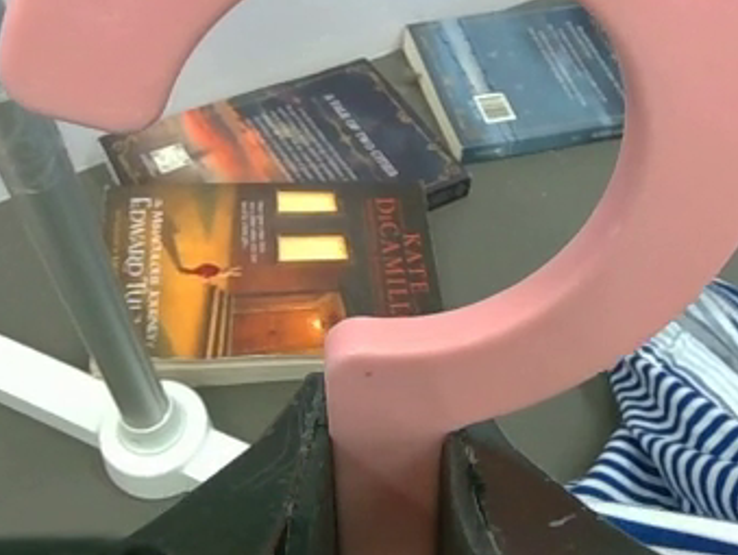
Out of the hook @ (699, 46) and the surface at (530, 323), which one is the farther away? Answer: The surface at (530, 323)
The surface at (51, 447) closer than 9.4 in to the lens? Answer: No
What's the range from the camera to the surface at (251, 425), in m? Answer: Around 0.471 m
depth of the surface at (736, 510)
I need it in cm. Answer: Around 38.9 cm
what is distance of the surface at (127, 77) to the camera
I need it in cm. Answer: Around 8.1 cm
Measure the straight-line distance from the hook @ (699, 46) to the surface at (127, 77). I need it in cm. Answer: Around 5.4 cm
